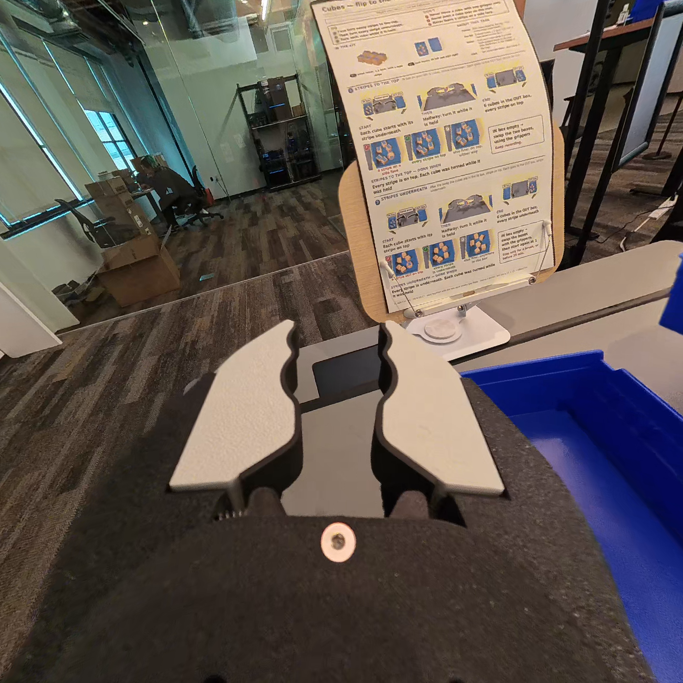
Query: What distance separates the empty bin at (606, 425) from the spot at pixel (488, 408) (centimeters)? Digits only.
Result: 42.1
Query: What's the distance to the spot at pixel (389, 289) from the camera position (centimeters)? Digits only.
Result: 43.2
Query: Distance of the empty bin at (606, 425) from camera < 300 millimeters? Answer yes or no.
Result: No.
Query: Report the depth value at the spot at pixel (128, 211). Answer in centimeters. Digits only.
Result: 413.1
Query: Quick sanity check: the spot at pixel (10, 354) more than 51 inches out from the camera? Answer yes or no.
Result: Yes.
